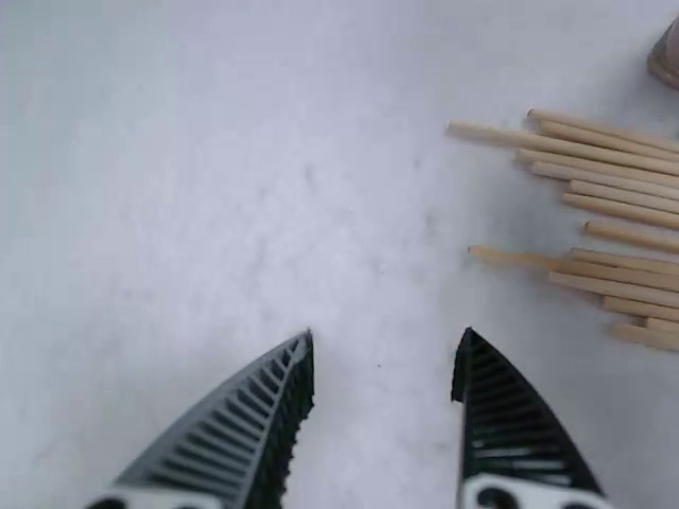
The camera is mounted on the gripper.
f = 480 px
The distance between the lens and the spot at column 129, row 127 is 234 mm.
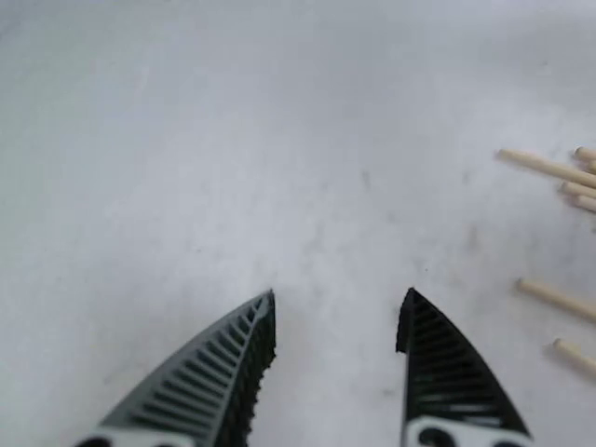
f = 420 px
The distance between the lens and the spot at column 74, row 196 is 232 mm.
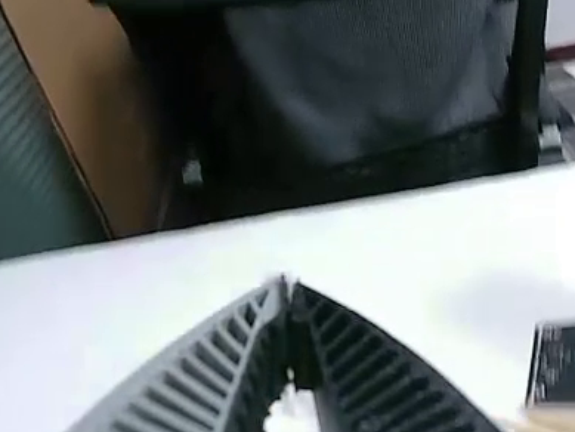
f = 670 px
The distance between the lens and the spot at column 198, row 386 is 98 mm.
